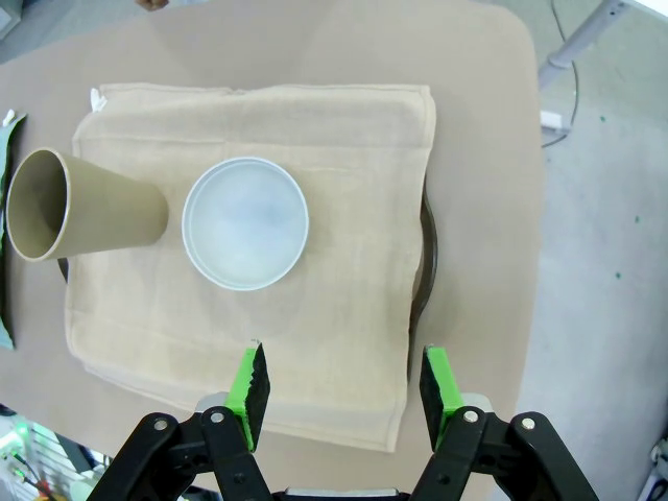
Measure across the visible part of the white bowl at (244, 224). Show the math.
Physical size ≈ 12.5 cm
Edges: (245, 158), (245, 290)
Size in the image = 290 - 158 = 132 px
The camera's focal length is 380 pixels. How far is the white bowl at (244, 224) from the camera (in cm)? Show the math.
Distance = focal length * physical size / size in the image = 380 * 12.5 / 132 = 36.0 cm
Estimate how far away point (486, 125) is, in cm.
33.1
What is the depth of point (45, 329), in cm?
47.1
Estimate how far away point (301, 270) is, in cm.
37.2
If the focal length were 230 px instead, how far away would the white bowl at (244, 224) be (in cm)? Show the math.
Distance = focal length * physical size / size in the image = 230 * 12.5 / 132 = 21.8 cm
